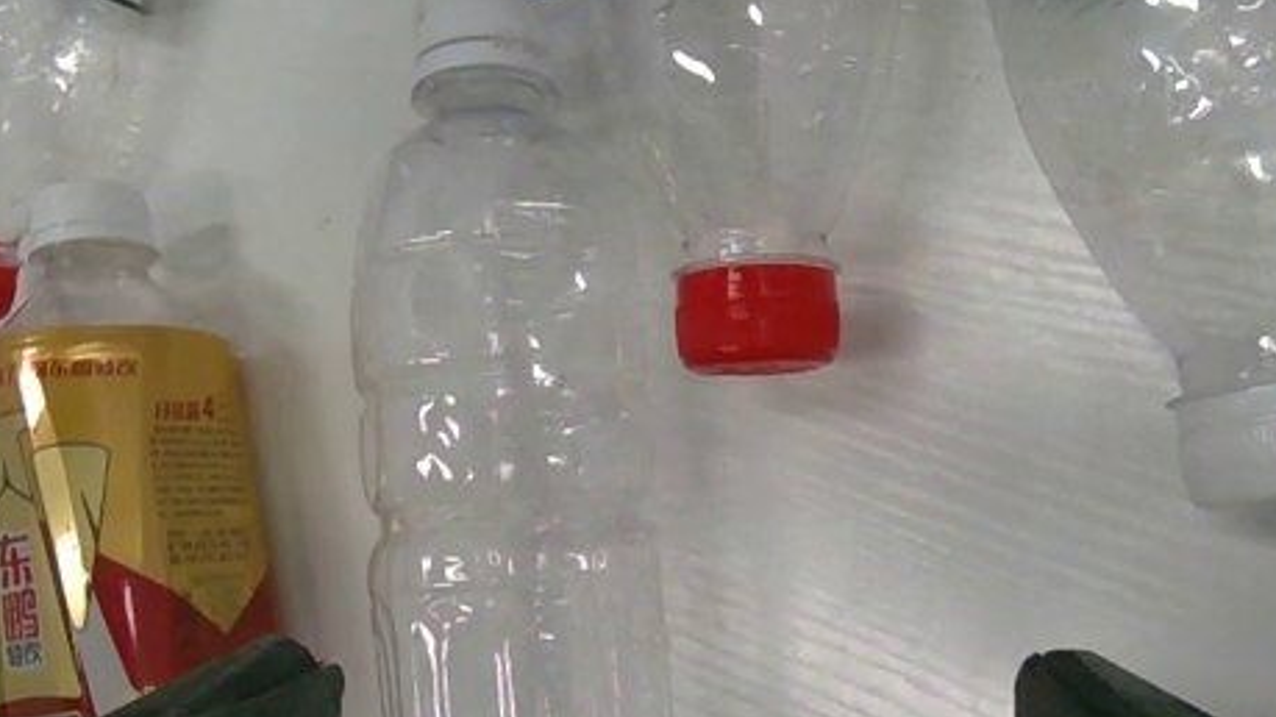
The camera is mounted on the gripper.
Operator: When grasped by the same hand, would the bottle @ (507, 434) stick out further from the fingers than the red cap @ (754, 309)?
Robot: yes
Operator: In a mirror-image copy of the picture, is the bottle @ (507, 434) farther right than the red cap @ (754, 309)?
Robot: yes
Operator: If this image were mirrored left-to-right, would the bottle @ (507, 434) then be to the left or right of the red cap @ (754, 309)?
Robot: right
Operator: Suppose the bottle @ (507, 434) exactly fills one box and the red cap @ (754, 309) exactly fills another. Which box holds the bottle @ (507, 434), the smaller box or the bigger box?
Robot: the bigger box
